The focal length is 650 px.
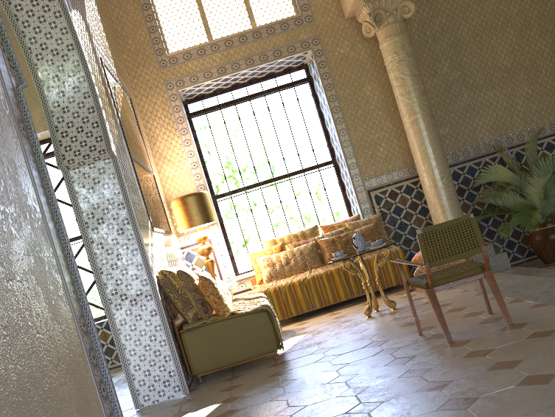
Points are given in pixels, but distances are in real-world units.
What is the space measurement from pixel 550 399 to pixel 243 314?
15.4 feet

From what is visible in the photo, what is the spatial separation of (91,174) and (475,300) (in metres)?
5.22

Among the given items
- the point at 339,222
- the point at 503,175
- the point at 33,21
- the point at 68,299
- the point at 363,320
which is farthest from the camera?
the point at 339,222

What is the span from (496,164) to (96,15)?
7489mm

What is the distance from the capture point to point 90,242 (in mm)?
8002

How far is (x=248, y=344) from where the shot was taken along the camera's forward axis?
8401 mm

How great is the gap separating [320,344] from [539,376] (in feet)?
13.8

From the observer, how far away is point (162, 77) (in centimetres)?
1324

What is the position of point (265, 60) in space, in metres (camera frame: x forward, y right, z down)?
(13.35, -0.25, -2.95)

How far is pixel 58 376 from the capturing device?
3.62m

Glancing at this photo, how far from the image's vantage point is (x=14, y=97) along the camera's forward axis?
4518mm

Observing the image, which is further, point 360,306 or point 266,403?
point 360,306

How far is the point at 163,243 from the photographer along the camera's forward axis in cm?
1030

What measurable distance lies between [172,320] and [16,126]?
4.53 meters

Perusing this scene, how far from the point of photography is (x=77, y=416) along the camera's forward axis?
3.71 meters

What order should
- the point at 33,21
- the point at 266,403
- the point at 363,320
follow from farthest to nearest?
the point at 363,320
the point at 33,21
the point at 266,403

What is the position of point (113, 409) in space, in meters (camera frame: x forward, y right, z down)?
(4.51, -1.17, 1.43)

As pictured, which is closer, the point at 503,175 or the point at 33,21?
the point at 33,21

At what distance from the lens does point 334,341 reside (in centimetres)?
868

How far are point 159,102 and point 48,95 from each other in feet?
17.0

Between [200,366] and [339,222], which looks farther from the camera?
[339,222]

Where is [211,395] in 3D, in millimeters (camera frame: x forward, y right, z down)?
(7477, -766, 2189)

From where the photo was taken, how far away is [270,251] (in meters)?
12.7
